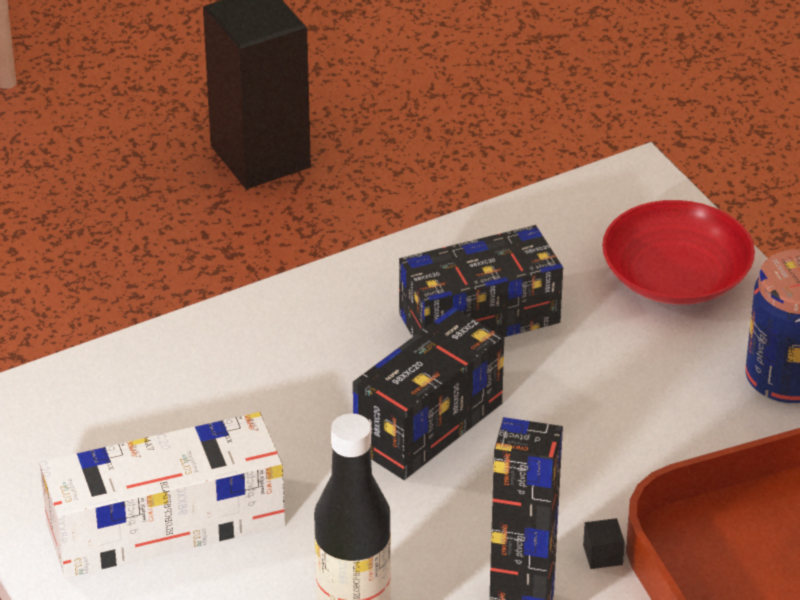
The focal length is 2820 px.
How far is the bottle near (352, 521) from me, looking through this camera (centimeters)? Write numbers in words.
Two hundred eighteen centimetres
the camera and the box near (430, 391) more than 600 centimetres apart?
No
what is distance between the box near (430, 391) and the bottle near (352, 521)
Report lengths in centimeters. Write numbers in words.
Twenty-four centimetres
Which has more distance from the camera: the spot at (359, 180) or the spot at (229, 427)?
The spot at (359, 180)
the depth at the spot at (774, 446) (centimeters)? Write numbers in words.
Two hundred forty-one centimetres
